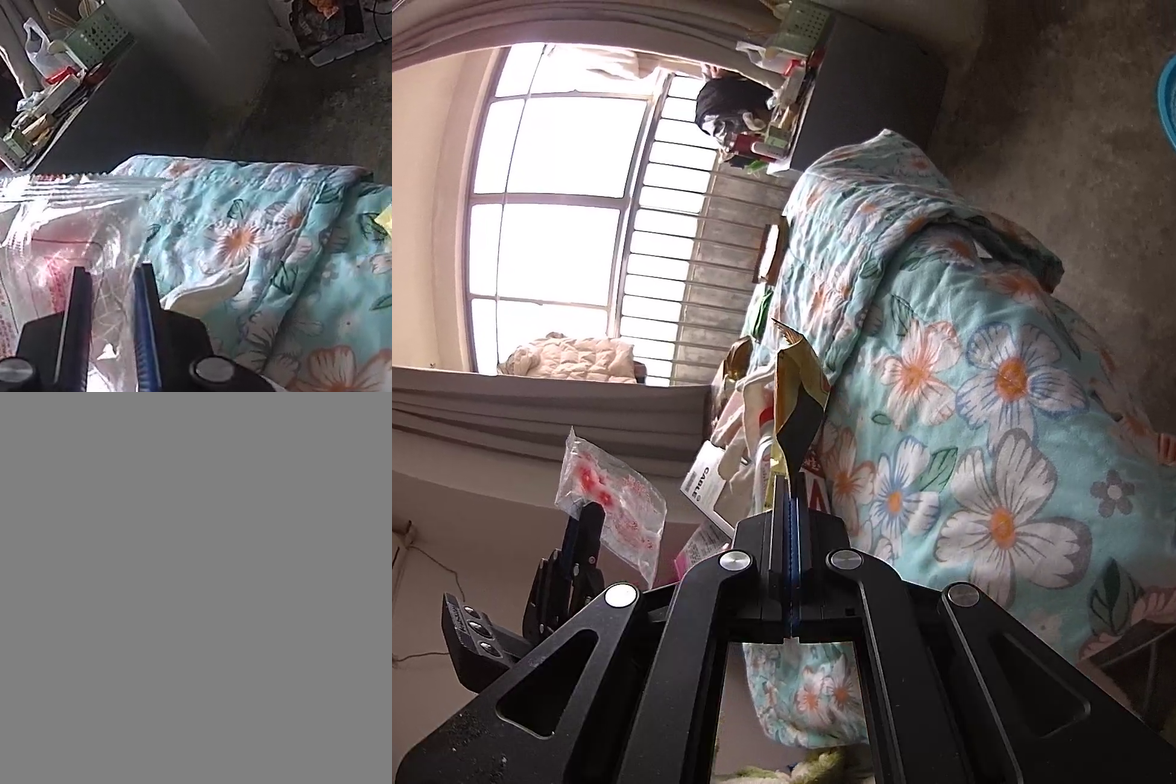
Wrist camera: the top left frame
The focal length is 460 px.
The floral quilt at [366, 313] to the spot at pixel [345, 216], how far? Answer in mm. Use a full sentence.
The distance of the floral quilt at [366, 313] from the spot at pixel [345, 216] is about 84 millimeters.

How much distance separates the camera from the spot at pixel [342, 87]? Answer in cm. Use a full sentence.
Measured from the camera, the spot at pixel [342, 87] is 126.7 centimeters away.

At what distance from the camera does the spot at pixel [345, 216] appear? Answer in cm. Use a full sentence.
The camera sees the spot at pixel [345, 216] at a depth of 33.3 centimeters.

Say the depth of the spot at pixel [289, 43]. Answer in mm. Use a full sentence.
The z-distance from the camera to the spot at pixel [289, 43] is 1519 millimeters.

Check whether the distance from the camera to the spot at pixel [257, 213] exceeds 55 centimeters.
no

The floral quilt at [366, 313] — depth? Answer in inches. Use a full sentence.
Along the camera's viewing axis, the floral quilt at [366, 313] is 10.7 inches out.

